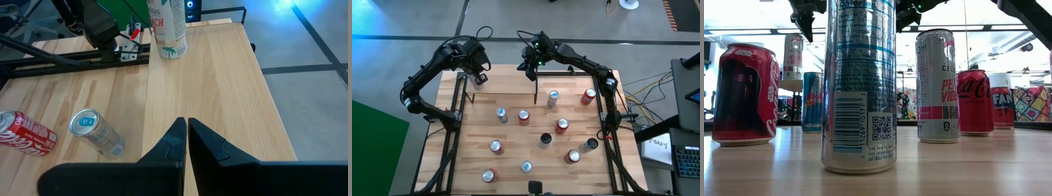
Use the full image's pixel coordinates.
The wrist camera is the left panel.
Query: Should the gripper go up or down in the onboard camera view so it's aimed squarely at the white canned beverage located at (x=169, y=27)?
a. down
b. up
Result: b
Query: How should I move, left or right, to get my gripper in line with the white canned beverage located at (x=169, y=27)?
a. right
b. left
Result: b
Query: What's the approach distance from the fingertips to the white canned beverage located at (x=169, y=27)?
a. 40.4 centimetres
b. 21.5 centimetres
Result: b
